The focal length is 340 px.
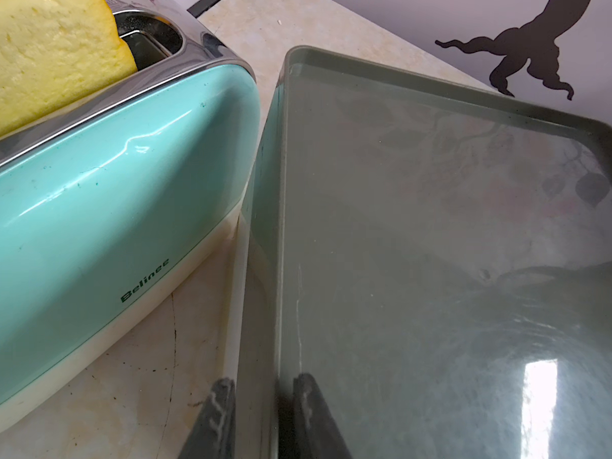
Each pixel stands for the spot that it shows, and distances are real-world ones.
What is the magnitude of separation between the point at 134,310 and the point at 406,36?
2.329 ft

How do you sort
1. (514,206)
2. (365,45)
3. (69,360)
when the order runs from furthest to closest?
(365,45) > (69,360) > (514,206)

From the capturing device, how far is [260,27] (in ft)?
1.693

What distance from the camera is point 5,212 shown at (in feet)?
0.379

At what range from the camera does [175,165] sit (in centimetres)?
17.9

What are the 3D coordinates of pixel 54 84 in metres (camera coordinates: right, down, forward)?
(-0.121, -0.066, 0.144)

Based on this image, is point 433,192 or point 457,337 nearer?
point 457,337

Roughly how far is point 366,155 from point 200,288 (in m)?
0.207

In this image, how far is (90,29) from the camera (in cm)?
14.5

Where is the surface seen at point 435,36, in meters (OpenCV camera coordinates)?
(0.250, -0.359, 0.692)

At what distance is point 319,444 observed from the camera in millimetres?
72

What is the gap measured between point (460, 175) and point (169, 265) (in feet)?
0.693

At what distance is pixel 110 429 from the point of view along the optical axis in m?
0.237

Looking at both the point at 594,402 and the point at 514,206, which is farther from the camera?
the point at 514,206

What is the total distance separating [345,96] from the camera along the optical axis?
0.184 m

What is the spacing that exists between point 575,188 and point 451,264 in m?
0.097

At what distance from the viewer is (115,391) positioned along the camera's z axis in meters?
0.248

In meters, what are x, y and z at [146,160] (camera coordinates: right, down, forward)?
(-0.080, -0.032, 0.157)

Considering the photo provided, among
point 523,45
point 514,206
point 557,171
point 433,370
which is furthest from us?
point 523,45

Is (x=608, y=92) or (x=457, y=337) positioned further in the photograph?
(x=608, y=92)

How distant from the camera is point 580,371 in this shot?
141mm

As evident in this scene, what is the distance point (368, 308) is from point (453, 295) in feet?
0.117

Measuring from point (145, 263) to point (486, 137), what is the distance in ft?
0.712
